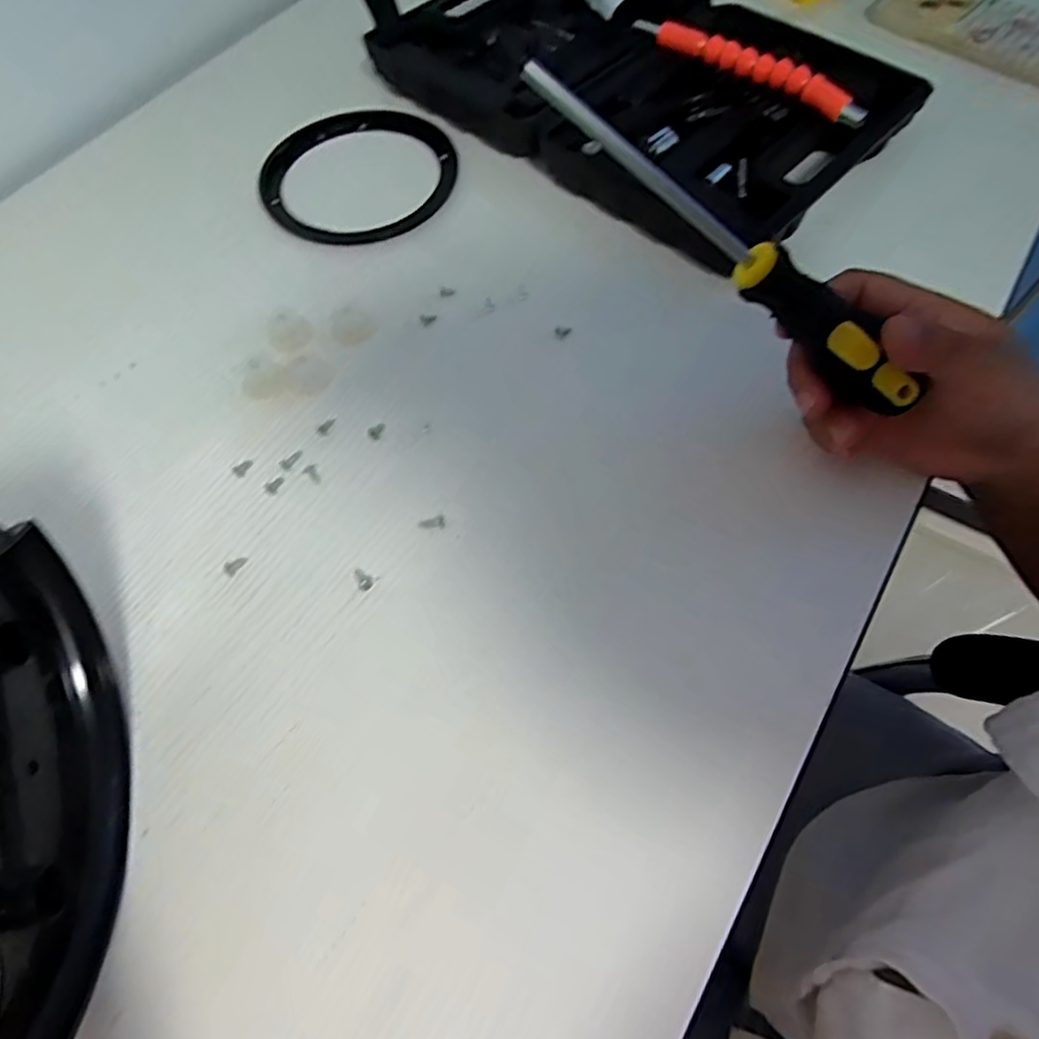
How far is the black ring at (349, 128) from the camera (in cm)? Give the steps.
Edge pixels: (259, 196), (457, 153)
Actual size parallel to the image plane ≈ 13.7 cm
Apparent size = √((457 − 259)² + (196 − 153)²) = 203 px
Focal length ≈ 640 px
Depth = focal length × actual size / apparent size = 640 × 13.7 / 203 = 43.2 cm
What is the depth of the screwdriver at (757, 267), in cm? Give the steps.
Edge pixels: (534, 59), (891, 414)
Actual size parallel to the image plane ≈ 19.0 cm
Apparent size = √((891 − 534)² + (414 − 59)²) = 503 px
Depth = focal length × actual size / apparent size = 640 × 19.0 / 503 = 24.2 cm
